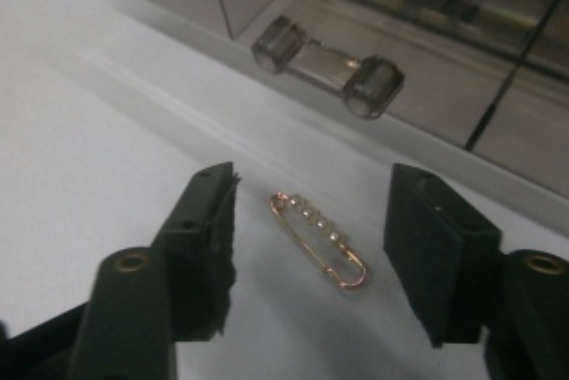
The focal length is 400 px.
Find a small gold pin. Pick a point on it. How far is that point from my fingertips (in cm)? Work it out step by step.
Where the fingertips would meet: pixel (303, 197), depth ≈ 11.2 cm
Small gold pin: pixel (320, 240), depth ≈ 12.1 cm
Forward = object depth - fingertip depth = 12.1 - 11.2 = 0.9 cm
Right of the fingertips ≈ 0.6 cm
Down from the fingertips ≈ 1.4 cm
Distance = √(forward² + right² + down²) = √(0.9² + 0.6² + 1.4²) = 1.8 cm
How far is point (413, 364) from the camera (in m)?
0.102
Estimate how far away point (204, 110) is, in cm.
15.0
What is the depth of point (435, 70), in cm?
7.7
